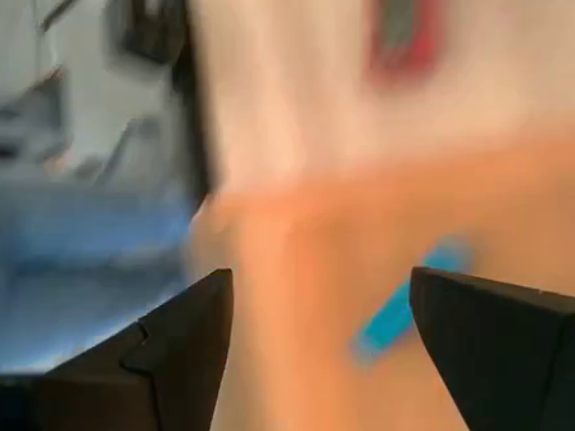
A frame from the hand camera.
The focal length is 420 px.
The point at column 512, row 352 and the point at column 58, row 77 differ in depth, and the closer of them is the point at column 512, row 352.
In terms of distance to the camera, between the point at column 281, row 53 and the point at column 438, row 91 the larger belongs to the point at column 281, row 53.
The vector from the point at column 535, row 255 to the point at column 512, row 352 has a length of 14.1 cm.
Between the point at column 272, row 28 and the point at column 58, row 77, the distance is 205.3 cm.
